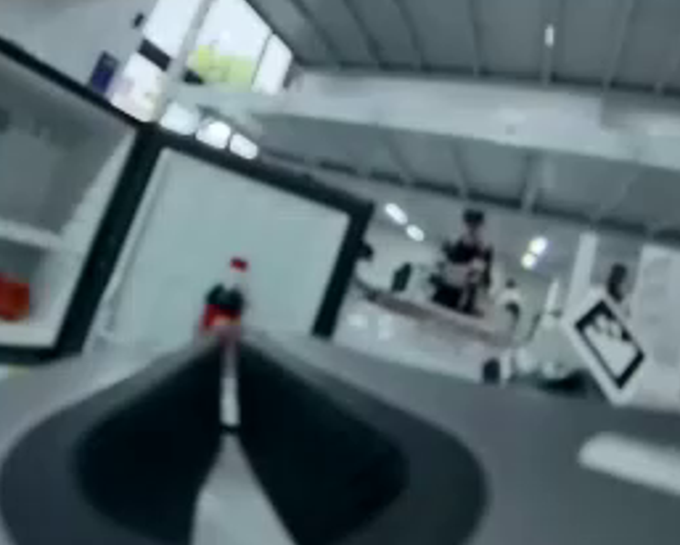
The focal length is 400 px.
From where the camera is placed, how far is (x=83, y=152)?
2.030 feet

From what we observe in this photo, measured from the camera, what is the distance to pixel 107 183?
0.584 meters

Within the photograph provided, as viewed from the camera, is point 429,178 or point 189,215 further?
point 429,178

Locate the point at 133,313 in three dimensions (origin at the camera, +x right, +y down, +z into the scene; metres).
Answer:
(-0.325, 0.082, 0.608)

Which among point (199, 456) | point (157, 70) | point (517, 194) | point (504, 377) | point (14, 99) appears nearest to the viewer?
point (199, 456)

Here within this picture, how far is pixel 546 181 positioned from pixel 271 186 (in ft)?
2.208

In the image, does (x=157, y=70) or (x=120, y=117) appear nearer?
(x=120, y=117)

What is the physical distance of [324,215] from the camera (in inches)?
26.66

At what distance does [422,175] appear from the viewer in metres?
1.203

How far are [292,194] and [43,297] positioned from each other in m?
0.488

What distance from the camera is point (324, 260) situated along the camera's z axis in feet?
2.240

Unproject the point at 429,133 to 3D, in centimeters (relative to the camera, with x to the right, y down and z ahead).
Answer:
(18.1, -25.5, 75.0)

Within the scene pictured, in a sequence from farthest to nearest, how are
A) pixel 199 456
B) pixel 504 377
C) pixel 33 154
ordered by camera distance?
pixel 33 154 > pixel 504 377 > pixel 199 456

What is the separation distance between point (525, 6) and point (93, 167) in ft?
3.514

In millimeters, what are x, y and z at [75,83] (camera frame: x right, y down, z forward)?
(-384, -262, 449)

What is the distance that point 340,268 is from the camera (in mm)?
692

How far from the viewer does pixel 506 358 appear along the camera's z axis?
298 millimetres

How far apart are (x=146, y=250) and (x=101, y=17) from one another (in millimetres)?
4233

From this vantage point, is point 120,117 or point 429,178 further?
point 429,178

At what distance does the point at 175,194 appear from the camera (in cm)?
60.3

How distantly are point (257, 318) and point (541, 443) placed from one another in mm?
618

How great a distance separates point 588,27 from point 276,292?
985 mm

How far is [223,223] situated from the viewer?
0.630m
